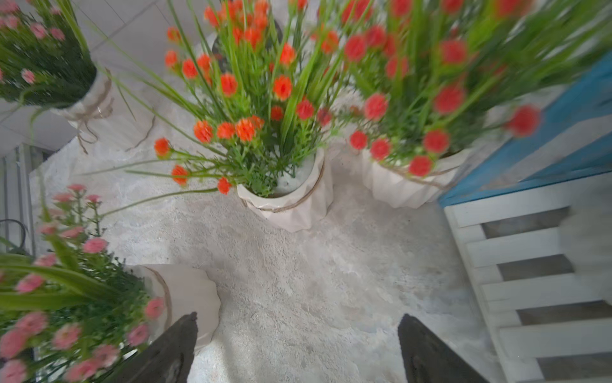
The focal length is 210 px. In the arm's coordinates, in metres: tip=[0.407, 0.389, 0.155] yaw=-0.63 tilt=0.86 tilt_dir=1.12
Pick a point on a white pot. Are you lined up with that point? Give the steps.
White pot: pixel (292, 212)
Going straight down, the gripper lands at: (326, 305)
Offset right in the image ≈ -0.021 m
Offset up in the image ≈ 0.073 m
Image right, in the arm's axes = (cos(yaw), sin(yaw)) = (cos(-0.63), sin(-0.63)) = (0.808, -0.589)
Image up, in the arm's axes = (-sin(yaw), cos(yaw)) = (0.589, 0.808)
Move = offset right × image right + offset up × image up = -0.021 × (0.808, -0.589) + 0.073 × (0.589, 0.808) = (0.026, 0.071) m
Target = tip + move = (0.407, 0.389) + (0.026, 0.071) = (0.433, 0.460) m
Distance to move = √(0.026² + 0.071²) = 0.076 m
Lined up (within 0.02 m)? 0.076 ≥ 0.02, so no
